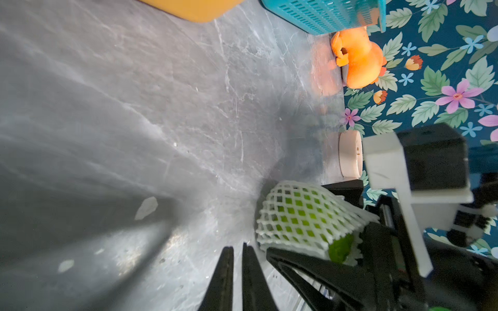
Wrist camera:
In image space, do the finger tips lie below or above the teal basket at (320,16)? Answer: Below.
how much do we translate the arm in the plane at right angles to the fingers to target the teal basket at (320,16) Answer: Right 10.8 centimetres / up 14.0 centimetres.
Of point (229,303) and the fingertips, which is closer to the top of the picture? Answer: The fingertips.
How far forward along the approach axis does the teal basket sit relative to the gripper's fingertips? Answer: 22.5 centimetres.
